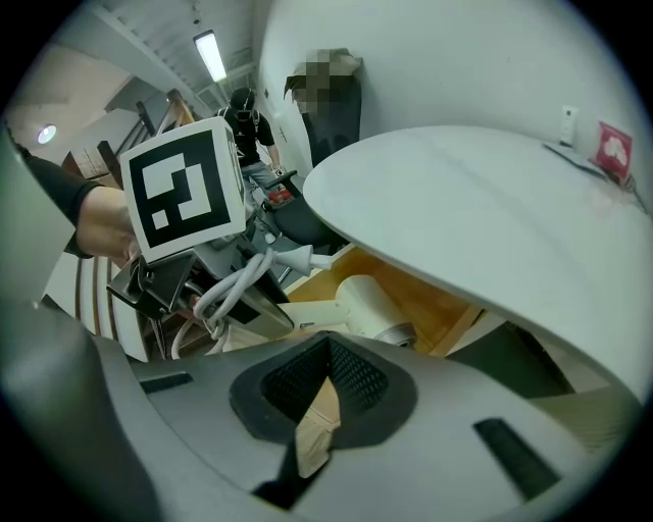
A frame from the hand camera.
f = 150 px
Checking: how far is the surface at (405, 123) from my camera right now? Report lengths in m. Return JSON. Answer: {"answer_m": 0.515}
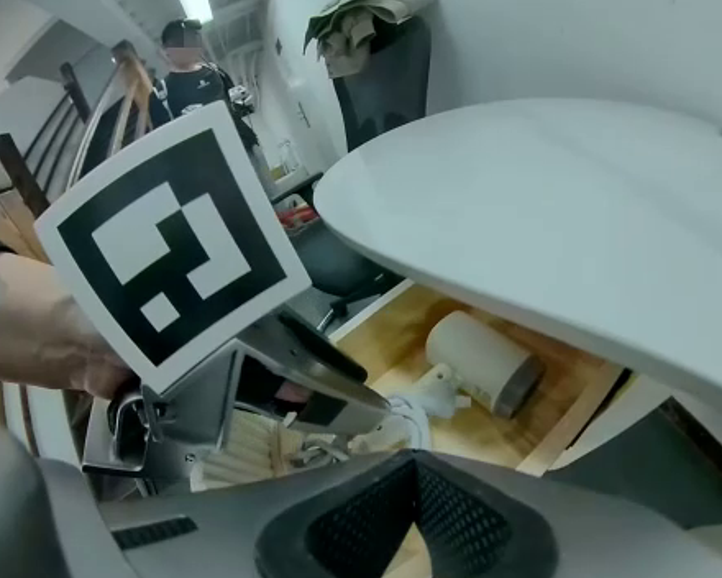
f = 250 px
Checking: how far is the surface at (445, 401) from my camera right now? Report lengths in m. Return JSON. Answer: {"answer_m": 0.198}
